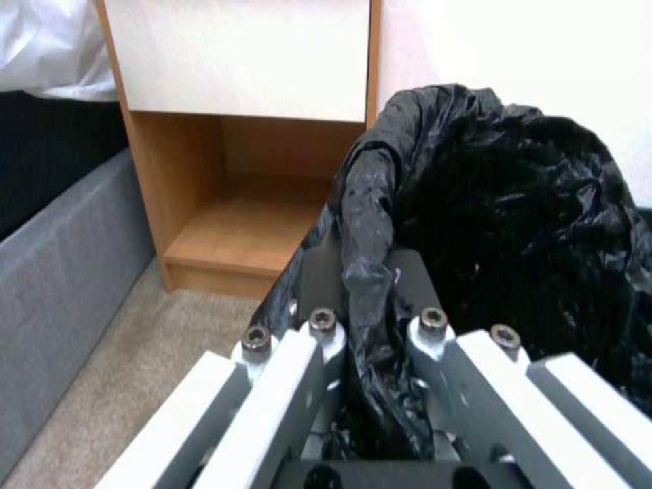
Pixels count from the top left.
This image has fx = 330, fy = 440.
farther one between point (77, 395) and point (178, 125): Point (178, 125).
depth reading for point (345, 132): 76.9 cm.
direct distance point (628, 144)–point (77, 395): 110.3 cm.
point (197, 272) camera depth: 63.4 cm.
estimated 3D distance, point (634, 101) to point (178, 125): 92.2 cm.
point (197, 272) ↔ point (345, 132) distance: 39.7 cm.
